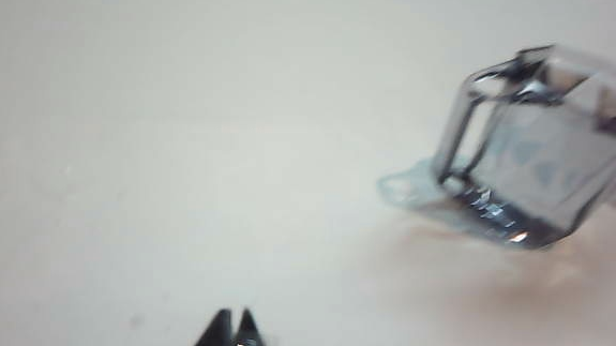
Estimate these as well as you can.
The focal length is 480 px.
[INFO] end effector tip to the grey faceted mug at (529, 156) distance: 21.7 centimetres.
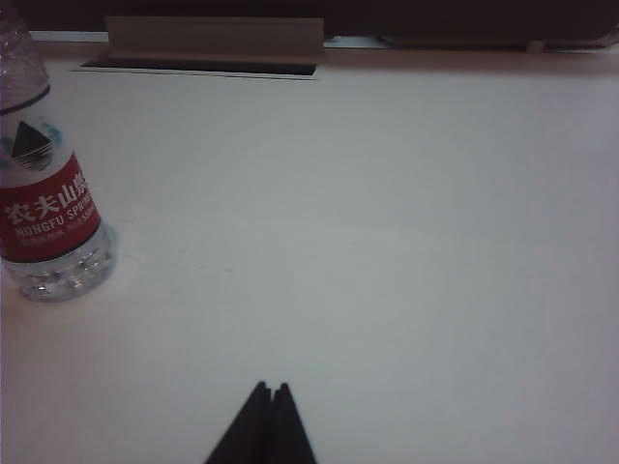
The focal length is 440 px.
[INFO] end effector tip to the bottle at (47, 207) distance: 22.2 centimetres.
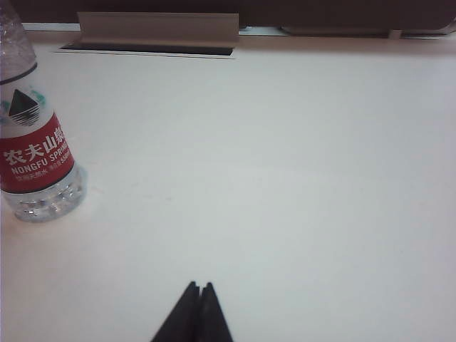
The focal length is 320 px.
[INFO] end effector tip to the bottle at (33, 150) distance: 22.2 centimetres.
